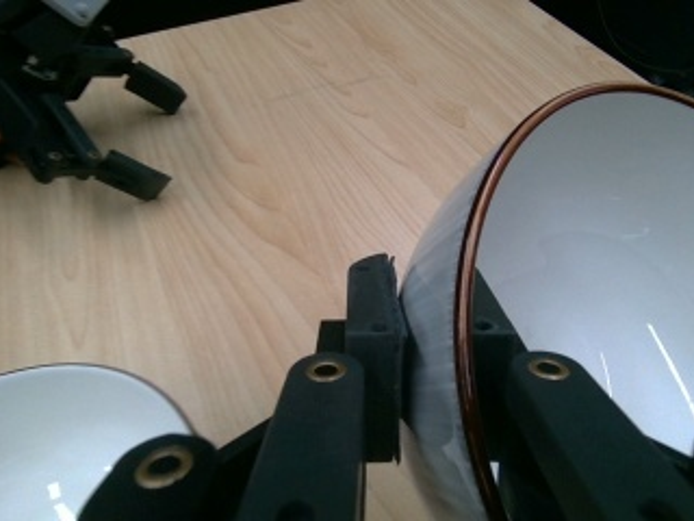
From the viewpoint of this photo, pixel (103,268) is 0.292 m away.
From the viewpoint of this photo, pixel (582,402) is 0.059 m away.
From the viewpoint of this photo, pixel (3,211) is 0.321 m away.
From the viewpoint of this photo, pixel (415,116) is 0.376 m away.
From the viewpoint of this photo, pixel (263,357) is 0.254 m away.
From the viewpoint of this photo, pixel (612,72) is 0.411 m away.
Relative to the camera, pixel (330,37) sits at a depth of 0.447 m.
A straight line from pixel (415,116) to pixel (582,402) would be 0.345 m long.
